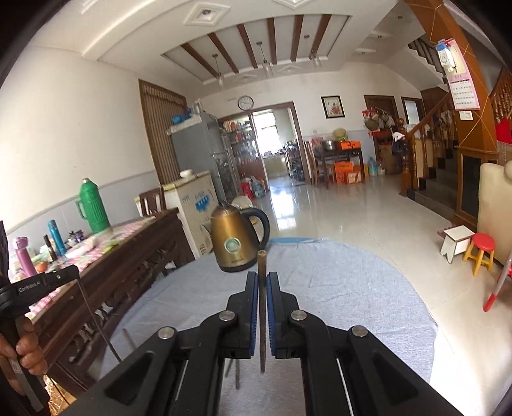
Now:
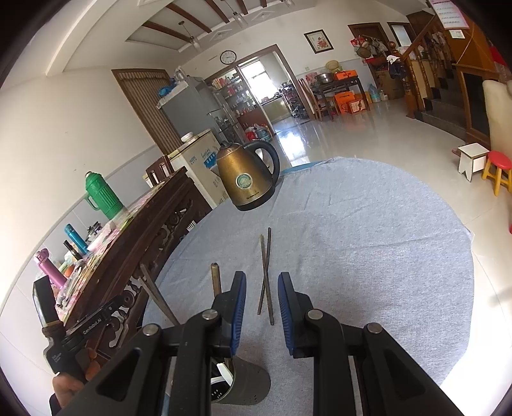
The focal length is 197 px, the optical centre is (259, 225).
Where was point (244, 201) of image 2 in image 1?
[229, 264]
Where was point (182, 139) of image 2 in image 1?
[181, 174]
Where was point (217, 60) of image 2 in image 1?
[235, 103]
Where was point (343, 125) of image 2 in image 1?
[336, 194]
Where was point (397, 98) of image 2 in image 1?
[393, 174]
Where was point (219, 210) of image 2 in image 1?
[201, 262]
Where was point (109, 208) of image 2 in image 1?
[96, 223]
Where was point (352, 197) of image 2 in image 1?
[331, 283]
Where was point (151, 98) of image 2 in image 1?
[165, 121]
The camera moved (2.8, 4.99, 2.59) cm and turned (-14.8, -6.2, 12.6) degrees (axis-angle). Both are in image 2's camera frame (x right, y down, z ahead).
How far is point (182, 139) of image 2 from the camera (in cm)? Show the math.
In image 1: (181, 174)
Lens distortion: too large to triangulate
Depth ~ 198.8 cm
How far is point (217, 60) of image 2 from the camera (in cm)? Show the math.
In image 1: (235, 103)
Lens distortion: too large to triangulate
Depth ~ 317.5 cm
